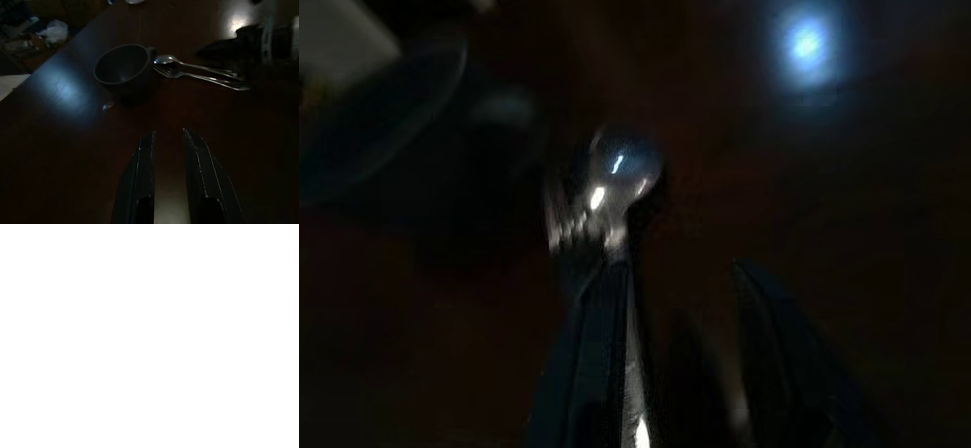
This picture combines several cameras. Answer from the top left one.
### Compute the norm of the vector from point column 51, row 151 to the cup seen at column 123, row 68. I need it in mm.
185mm

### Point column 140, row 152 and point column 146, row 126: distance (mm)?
202mm

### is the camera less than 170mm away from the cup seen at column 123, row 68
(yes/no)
no

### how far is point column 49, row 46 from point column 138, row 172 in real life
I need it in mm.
1474mm

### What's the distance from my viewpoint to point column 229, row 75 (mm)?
314mm

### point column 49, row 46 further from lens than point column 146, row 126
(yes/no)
yes

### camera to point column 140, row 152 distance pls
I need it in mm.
88mm

